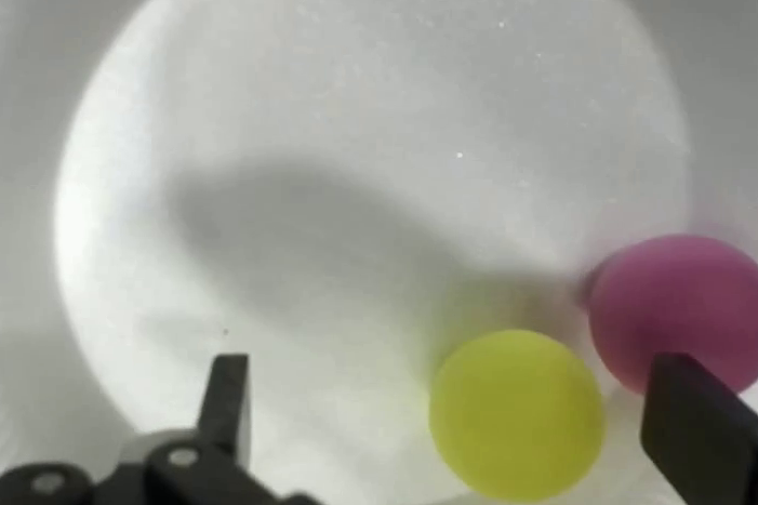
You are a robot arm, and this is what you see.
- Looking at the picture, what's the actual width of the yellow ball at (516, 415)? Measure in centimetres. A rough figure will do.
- 4 cm
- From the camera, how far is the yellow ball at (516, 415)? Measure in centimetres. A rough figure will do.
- 18 cm
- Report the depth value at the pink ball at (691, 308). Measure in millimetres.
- 177 mm
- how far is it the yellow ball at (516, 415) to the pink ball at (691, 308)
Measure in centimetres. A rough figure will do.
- 5 cm
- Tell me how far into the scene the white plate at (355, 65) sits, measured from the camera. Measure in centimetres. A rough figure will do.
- 18 cm
